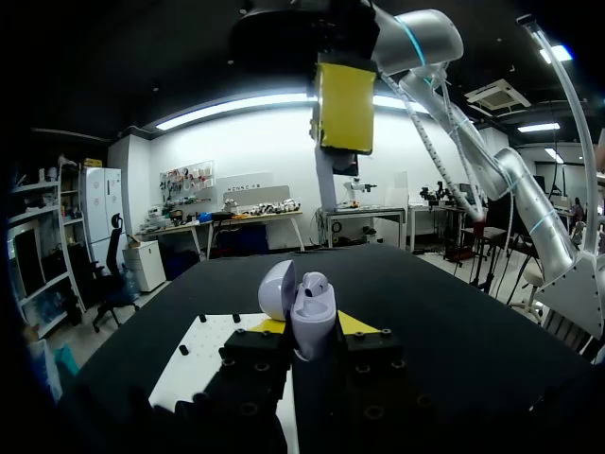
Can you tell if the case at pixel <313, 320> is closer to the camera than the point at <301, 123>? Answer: Yep
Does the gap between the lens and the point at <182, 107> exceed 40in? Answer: Yep
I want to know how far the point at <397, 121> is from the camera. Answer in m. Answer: 2.944
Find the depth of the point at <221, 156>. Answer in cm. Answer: 279.2
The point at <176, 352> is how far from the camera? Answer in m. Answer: 0.182
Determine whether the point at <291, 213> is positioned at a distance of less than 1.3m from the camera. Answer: Nope
